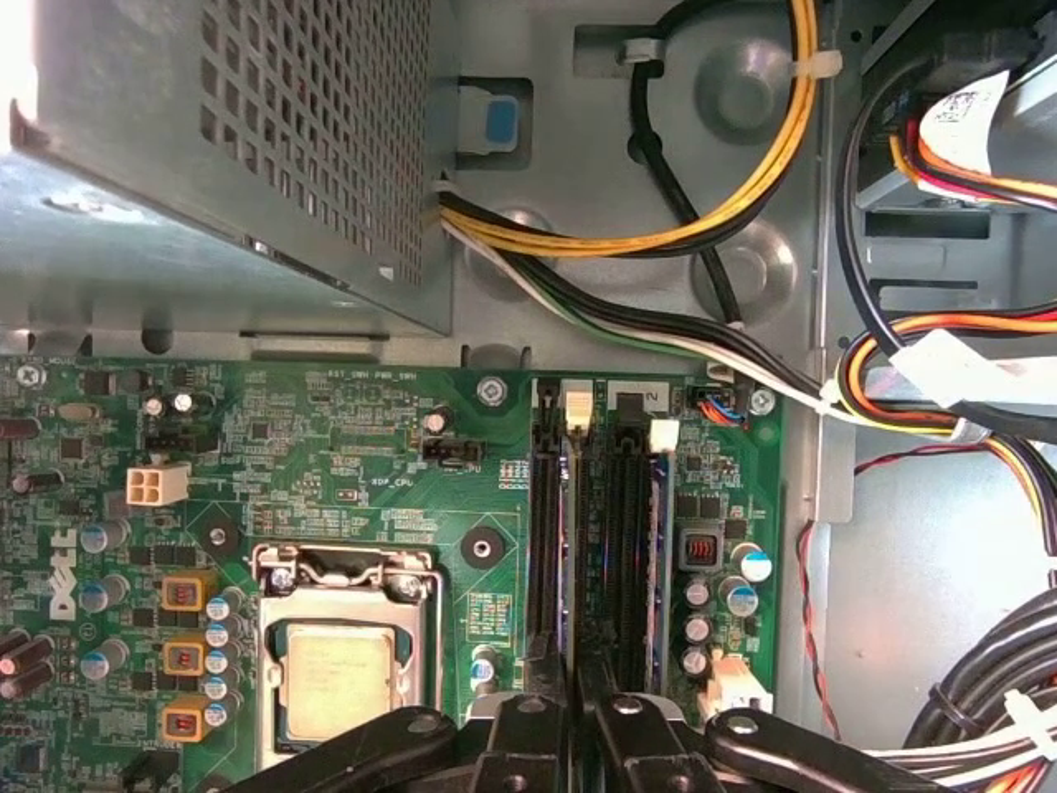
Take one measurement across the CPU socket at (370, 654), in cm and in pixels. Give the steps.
Real size ≈ 5.0 cm
Endpoints: (259, 657), (442, 653)
Size in pixels = √((442 - 259)² + (657 - 653)²) = 183 px
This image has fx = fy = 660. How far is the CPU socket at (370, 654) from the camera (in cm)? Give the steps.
Depth = focal length × real size / size in pixels = 660 × 5.0 / 183 = 18.0 cm
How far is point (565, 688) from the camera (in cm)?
12.0
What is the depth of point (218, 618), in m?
0.177
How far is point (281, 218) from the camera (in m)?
0.075
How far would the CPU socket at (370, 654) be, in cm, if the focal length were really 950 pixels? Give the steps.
Depth = focal length × real size / size in pixels = 950 × 5.0 / 183 = 26.0 cm
